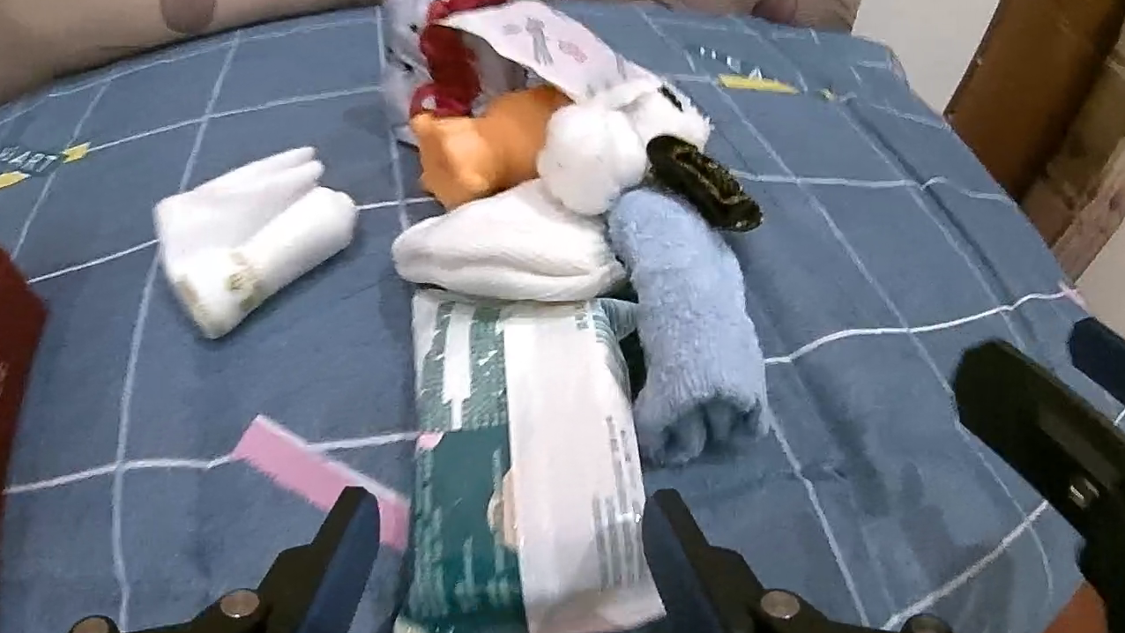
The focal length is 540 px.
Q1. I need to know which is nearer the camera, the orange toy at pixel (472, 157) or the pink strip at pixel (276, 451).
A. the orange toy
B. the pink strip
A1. B.

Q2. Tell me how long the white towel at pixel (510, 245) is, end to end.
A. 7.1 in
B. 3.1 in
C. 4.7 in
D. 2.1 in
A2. B.

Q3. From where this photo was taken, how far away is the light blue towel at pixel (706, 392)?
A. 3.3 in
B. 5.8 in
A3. B.

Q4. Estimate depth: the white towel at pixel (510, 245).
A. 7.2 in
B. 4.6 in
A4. A.

